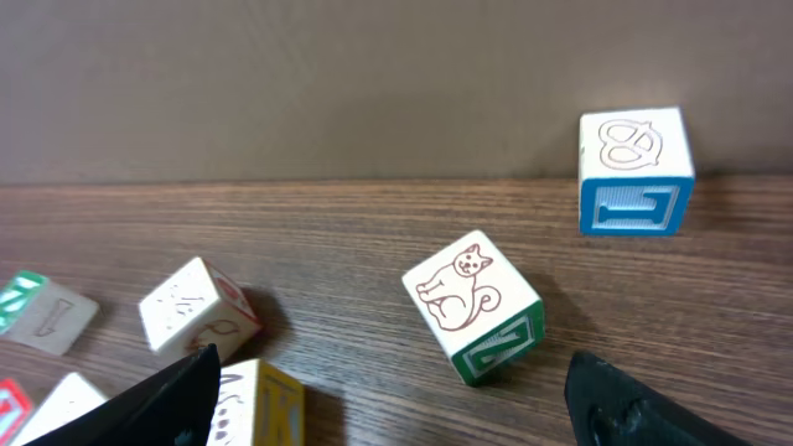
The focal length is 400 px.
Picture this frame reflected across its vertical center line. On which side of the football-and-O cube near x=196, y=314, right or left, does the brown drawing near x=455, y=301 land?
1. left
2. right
1
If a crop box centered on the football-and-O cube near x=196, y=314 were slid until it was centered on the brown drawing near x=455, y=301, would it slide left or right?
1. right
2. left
1
